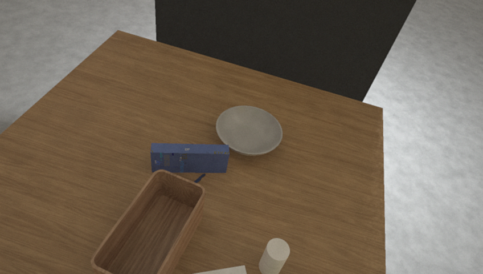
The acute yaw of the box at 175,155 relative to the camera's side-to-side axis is 6 degrees.
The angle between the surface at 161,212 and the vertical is 90 degrees.
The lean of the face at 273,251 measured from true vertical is 90 degrees.
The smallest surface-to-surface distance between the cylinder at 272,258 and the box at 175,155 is 0.180 metres.
